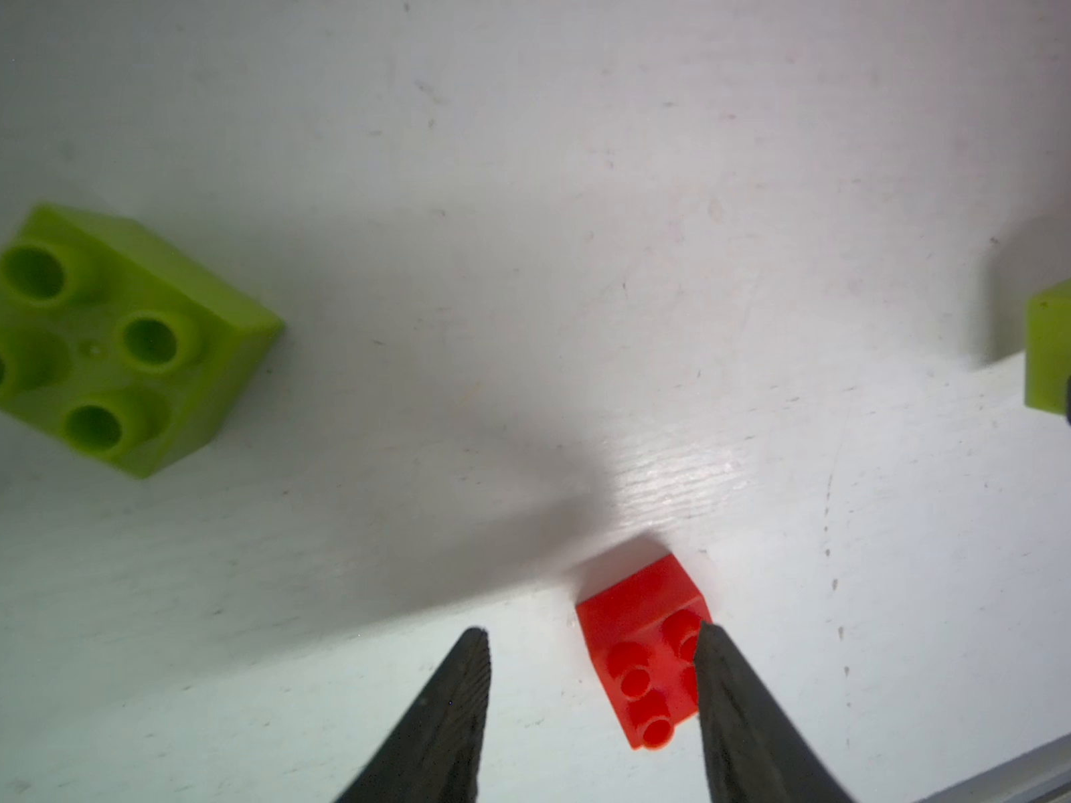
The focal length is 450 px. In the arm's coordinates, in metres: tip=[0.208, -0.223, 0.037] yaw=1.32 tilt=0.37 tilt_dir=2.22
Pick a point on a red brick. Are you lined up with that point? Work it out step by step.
Red brick: at (628, 619)
Spot straight below the gripper: (572, 570)
Gap right in the picture ~ 0.012 m
Gap up in the picture ~ -0.006 m
Picture right, in the arm's axes = (cos(yaw), sin(yaw)) = (cos(1.32), sin(1.32)) = (0.248, 0.969)
Picture up, in the arm's axes = (-sin(yaw), cos(yaw)) = (-0.969, 0.248)
Move = gap right * picture right + gap up * picture up = 0.012 * (0.248, 0.969) + (-0.006) * (-0.969, 0.248) = (0.009, 0.010) m
Goal = tip + move = (0.208, -0.223) + (0.009, 0.010) = (0.217, -0.213) m
Distance to move = sqrt(0.009**2 + 0.010**2) = 0.013 m
Lined up (within 0.02 m)? 0.013 < 0.02, so yes
